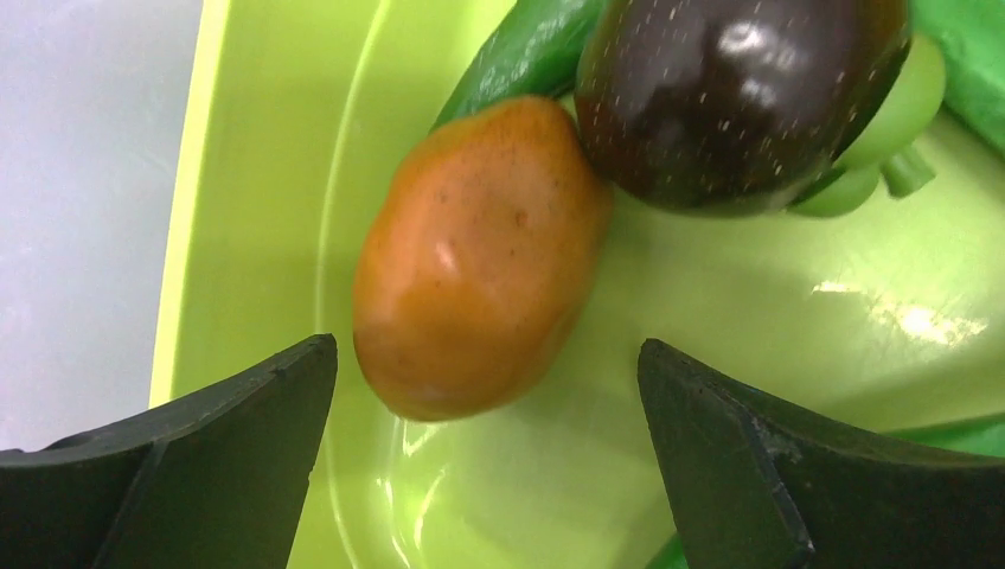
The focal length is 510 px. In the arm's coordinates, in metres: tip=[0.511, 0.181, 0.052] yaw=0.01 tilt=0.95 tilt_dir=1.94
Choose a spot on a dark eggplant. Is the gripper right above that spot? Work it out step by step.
Dark eggplant: pixel (740, 96)
Where the gripper would land: (485, 350)
Error right in the image ≈ 0.068 m
Error up in the image ≈ 0.052 m
Image right, in the arm's axes = (cos(yaw), sin(yaw)) = (cos(0.01), sin(0.01)) = (1.000, 0.010)
Image up, in the arm's axes = (-sin(yaw), cos(yaw)) = (-0.010, 1.000)
Move = error right × image right + error up × image up = 0.068 × (1.000, 0.010) + 0.052 × (-0.010, 1.000) = (0.067, 0.053) m
Target = tip + move = (0.511, 0.181) + (0.067, 0.053) = (0.578, 0.234) m
Distance to move = √(0.067² + 0.053²) = 0.085 m
Lined up (within 0.02 m)? 0.085 ≥ 0.02, so no
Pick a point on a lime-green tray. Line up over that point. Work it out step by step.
Lime-green tray: pixel (711, 321)
Where the gripper would land: (485, 350)
Error right in the image ≈ 0.060 m
Error up in the image ≈ 0.009 m
Image right, in the arm's axes = (cos(yaw), sin(yaw)) = (cos(0.01), sin(0.01)) = (1.000, 0.010)
Image up, in the arm's axes = (-sin(yaw), cos(yaw)) = (-0.010, 1.000)
Move = error right × image right + error up × image up = 0.060 × (1.000, 0.010) + 0.009 × (-0.010, 1.000) = (0.060, 0.010) m
Target = tip + move = (0.511, 0.181) + (0.060, 0.010) = (0.571, 0.191) m
Distance to move = √(0.060² + 0.010²) = 0.061 m
Lined up already (within 0.02 m)? 0.061 ≥ 0.02, so no
